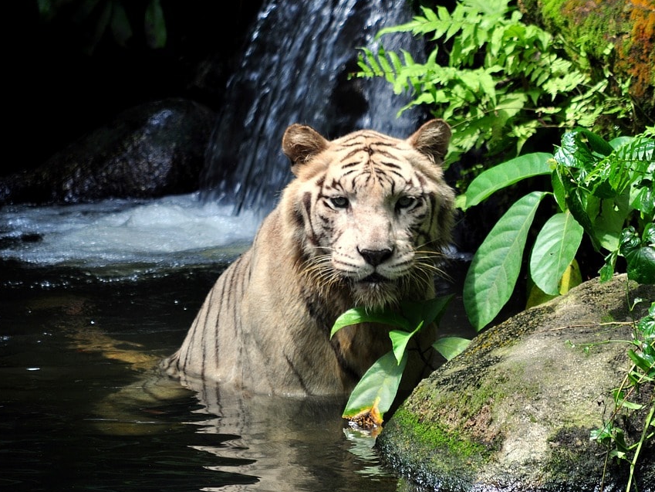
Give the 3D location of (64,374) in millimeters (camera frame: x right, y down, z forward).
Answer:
(-1213, 591, 4859)

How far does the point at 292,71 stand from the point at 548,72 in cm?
438

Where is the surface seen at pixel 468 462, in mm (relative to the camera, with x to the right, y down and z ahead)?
(413, 631, 3028)

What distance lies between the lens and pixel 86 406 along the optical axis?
4.24 m

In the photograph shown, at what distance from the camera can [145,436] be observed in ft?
12.3

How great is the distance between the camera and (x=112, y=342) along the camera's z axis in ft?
18.3

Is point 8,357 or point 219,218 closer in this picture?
point 8,357

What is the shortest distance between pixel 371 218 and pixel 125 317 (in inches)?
103

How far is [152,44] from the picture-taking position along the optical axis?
1167 cm

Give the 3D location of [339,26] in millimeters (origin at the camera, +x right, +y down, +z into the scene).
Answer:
(109, -1935, 9121)

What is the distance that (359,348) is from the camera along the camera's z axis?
4160 millimetres

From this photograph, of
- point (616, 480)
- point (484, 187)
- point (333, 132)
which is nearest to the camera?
point (616, 480)

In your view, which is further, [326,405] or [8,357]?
[8,357]

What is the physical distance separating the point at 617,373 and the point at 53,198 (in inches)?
340

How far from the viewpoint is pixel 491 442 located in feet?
9.94

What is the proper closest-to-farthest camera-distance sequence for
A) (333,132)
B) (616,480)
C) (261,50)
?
(616,480) < (333,132) < (261,50)

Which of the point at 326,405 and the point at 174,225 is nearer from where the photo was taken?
the point at 326,405

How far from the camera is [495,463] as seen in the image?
2974 millimetres

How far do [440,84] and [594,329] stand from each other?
2.70 metres

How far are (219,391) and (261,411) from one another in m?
0.46

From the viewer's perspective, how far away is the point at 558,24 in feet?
18.1

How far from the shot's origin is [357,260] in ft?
12.7

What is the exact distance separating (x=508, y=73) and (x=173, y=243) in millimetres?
3715
